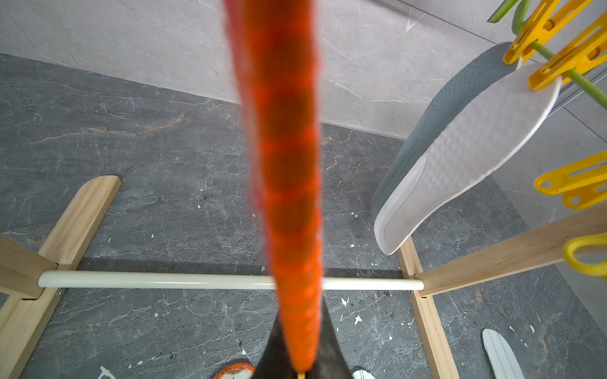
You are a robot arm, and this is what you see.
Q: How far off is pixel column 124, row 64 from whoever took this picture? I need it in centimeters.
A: 36.6 cm
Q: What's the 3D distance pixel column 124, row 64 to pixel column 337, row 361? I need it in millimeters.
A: 500 mm
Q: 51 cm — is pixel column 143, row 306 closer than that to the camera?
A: yes
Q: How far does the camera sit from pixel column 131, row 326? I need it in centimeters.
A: 20.1 cm
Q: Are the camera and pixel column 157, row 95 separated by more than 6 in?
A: yes
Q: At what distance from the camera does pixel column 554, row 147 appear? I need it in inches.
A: 20.2 in
